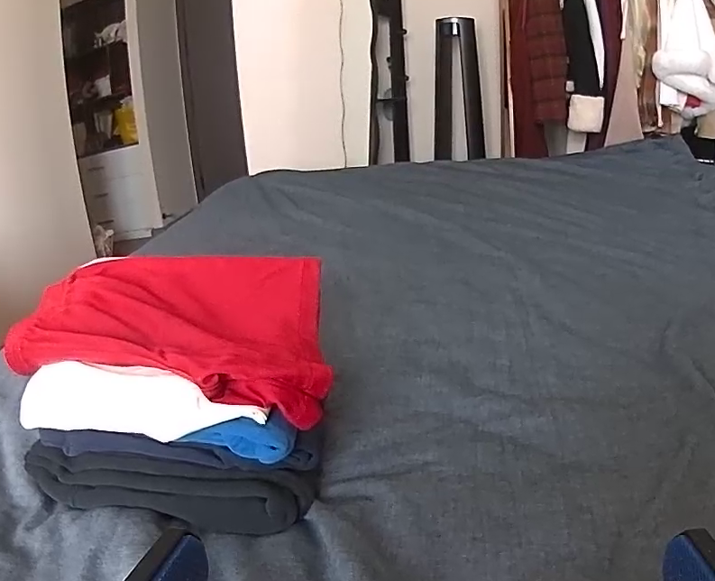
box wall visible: nope
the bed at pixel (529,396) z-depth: 20.4 in
